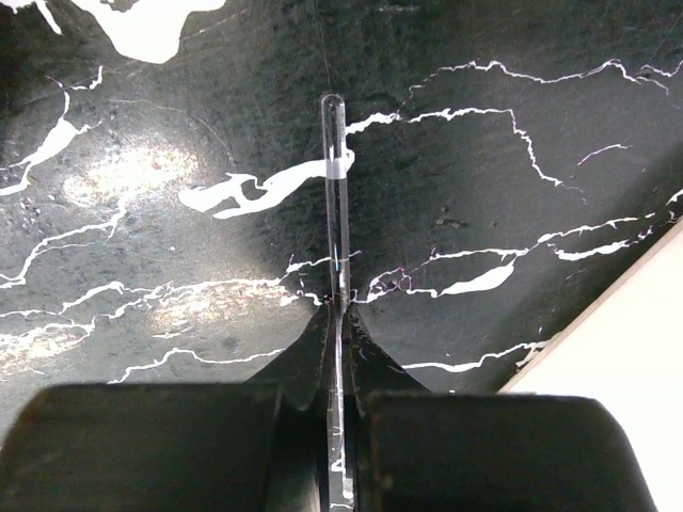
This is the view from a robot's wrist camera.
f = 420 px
1. Compare the depth of the point at (x=359, y=47) and the point at (x=334, y=290). Which is farther?
The point at (x=334, y=290)
2. The point at (x=223, y=269): more than 90mm from the lens or not? Write 1 for yes and 0 for no.
1
3. Please report how much more distance separates the camera from the point at (x=241, y=272) than from the point at (x=379, y=94). No need to be exact.
25mm
4. the point at (x=392, y=364) or the point at (x=192, y=301) nearer to camera
The point at (x=392, y=364)
